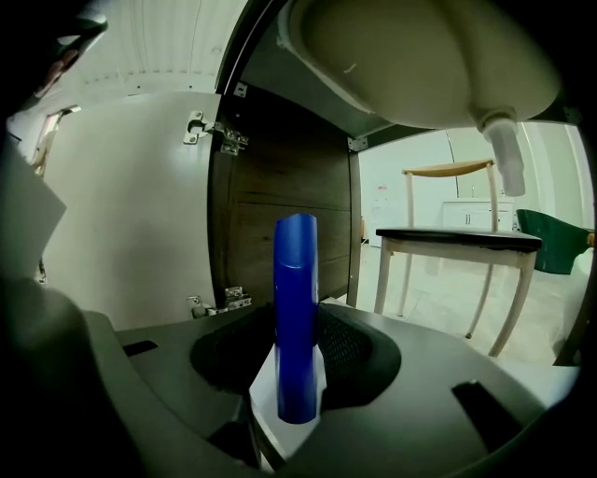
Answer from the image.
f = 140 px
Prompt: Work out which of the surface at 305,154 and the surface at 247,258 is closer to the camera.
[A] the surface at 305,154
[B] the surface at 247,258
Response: [B] the surface at 247,258

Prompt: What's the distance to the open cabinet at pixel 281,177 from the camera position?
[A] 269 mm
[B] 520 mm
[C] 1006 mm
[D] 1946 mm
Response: [A] 269 mm

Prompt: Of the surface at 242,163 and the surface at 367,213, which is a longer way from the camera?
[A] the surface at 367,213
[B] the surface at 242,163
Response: [A] the surface at 367,213

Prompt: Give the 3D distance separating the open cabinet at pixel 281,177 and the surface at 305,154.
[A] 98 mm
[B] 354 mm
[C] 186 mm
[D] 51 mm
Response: [A] 98 mm

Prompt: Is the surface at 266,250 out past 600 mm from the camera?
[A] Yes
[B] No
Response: [B] No

